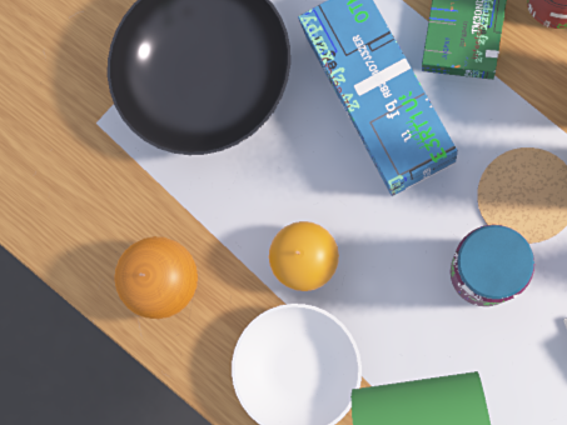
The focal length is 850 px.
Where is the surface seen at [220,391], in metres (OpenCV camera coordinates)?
(-0.063, 0.181, 0.851)

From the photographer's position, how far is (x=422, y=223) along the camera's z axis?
842 millimetres

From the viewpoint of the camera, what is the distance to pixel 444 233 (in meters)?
0.837

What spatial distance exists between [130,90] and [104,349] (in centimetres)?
97.2

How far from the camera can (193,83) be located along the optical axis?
2.944 feet

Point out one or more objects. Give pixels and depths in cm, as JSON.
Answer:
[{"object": "bowl", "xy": [296, 370], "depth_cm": 83.7}]

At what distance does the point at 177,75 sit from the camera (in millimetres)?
902

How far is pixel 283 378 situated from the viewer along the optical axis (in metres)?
0.838

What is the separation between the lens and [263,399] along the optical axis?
830mm

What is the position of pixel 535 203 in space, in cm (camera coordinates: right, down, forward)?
(24.2, -0.9, 82.3)

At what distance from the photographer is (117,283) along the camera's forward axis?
32.29 inches

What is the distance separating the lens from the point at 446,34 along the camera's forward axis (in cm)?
83.9
